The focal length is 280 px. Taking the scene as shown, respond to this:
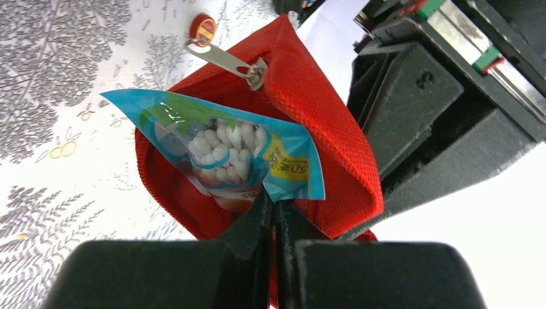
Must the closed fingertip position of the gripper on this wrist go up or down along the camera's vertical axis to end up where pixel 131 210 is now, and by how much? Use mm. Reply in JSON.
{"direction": "down", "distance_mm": 37}

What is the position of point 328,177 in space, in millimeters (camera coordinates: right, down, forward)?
(19, 7, 102)

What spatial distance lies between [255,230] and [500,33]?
92 millimetres

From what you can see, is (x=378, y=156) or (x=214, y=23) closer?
(x=378, y=156)

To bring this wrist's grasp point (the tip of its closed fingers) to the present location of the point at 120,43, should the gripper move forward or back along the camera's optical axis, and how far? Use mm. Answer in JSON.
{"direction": "forward", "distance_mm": 26}

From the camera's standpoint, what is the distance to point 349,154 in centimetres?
8.2

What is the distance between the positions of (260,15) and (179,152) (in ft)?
0.832

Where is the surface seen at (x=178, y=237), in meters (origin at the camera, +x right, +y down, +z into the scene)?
(-0.160, 0.131, 0.454)

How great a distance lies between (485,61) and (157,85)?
0.216m

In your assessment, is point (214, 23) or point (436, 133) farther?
point (214, 23)

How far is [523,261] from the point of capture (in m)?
0.430

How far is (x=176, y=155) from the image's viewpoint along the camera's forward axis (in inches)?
4.44

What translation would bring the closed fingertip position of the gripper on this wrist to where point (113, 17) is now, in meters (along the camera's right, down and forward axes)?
(-0.095, -0.101, 0.013)

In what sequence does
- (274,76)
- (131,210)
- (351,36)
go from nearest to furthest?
(274,76), (131,210), (351,36)

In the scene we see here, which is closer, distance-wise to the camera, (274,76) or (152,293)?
(152,293)

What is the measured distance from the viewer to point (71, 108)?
0.169 m

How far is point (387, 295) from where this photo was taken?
0.097ft

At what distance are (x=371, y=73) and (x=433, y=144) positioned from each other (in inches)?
2.34

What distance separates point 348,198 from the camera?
0.096 m

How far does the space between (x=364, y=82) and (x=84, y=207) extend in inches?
9.10

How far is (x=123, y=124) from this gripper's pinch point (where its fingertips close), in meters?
0.141

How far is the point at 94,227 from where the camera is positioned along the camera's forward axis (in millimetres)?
249

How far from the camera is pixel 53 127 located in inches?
6.49

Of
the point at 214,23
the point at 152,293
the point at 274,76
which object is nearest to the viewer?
the point at 152,293

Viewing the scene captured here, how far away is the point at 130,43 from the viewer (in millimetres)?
182

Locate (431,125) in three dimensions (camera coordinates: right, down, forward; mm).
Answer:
(56, -11, 100)

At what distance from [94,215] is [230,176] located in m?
0.191
